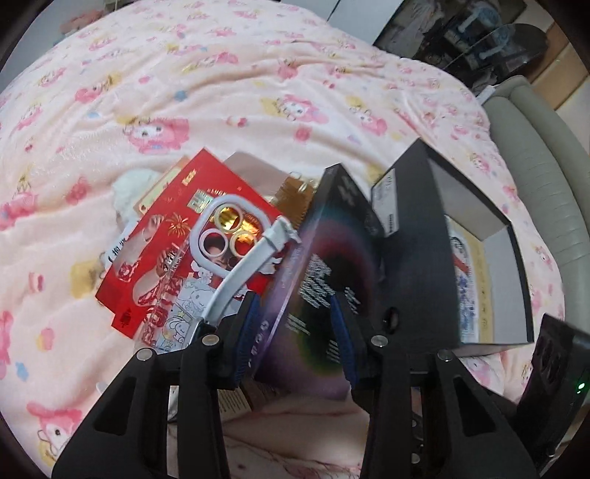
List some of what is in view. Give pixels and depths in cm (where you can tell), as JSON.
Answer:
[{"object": "red packet", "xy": [155, 265], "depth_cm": 12.6}, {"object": "dark container", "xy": [417, 258], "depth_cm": 18.2}, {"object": "rainbow ring", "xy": [325, 291]}, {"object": "pink quilt", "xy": [184, 92], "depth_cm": 23.6}]

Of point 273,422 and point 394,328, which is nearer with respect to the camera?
point 273,422

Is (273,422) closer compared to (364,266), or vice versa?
(273,422)

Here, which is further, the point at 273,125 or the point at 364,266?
the point at 273,125

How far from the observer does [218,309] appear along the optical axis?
0.132 metres

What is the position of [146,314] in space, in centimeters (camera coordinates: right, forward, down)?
(-9.6, 12.2, 4.8)

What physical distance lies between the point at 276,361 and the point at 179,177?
0.435 ft

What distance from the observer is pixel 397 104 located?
456 mm

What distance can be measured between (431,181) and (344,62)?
513mm

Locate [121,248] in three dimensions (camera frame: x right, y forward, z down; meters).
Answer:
(-0.113, 0.118, 0.005)

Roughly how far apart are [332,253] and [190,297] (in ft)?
0.331

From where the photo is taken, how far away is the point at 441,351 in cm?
6.6

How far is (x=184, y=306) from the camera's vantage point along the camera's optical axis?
0.129 m

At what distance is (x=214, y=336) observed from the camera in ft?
0.254

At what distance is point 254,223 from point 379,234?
14.0cm

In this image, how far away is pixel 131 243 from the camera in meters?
0.121

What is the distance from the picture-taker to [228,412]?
123 millimetres

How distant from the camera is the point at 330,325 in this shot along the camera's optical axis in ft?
0.475
